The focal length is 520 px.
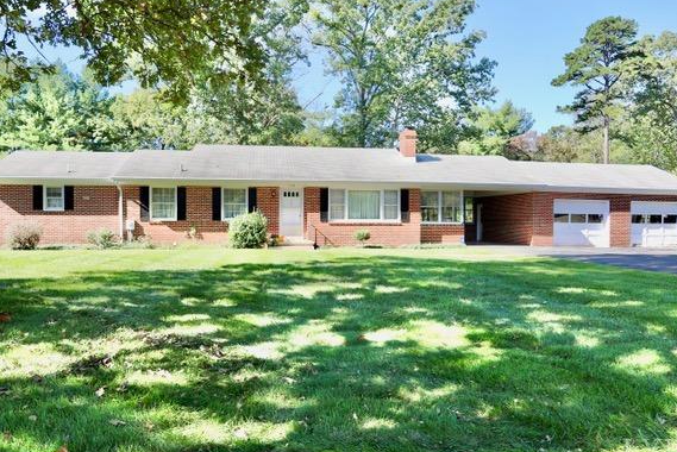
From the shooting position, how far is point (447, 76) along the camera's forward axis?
3510cm

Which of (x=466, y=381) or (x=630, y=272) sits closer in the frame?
(x=466, y=381)

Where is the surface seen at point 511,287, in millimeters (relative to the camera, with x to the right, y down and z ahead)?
(2811, 998, 8460)

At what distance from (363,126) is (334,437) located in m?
33.4

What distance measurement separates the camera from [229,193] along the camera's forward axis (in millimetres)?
21014

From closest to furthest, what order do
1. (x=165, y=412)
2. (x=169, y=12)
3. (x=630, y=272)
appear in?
(x=165, y=412), (x=169, y=12), (x=630, y=272)

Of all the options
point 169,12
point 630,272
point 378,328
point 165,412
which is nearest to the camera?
point 165,412

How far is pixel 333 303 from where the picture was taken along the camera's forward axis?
7.21 m

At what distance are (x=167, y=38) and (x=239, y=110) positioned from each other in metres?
24.9

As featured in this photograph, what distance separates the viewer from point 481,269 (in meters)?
11.2

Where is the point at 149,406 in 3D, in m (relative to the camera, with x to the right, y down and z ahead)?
(-1.25, 1.19, 3.46)

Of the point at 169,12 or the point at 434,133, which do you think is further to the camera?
the point at 434,133

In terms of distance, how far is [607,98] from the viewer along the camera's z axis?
134 ft

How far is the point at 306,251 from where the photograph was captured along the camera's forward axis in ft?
53.5

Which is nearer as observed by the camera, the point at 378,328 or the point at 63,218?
the point at 378,328

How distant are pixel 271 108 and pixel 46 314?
29571mm

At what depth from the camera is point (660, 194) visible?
23.5 metres

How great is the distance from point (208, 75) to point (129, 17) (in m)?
1.53

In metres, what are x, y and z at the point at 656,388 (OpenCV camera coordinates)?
(2.29, 1.17, 3.75)

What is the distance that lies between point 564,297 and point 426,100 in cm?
2900

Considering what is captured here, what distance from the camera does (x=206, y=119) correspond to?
3237 cm

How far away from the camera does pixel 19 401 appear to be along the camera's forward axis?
3517 mm

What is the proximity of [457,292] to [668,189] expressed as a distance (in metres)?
20.2
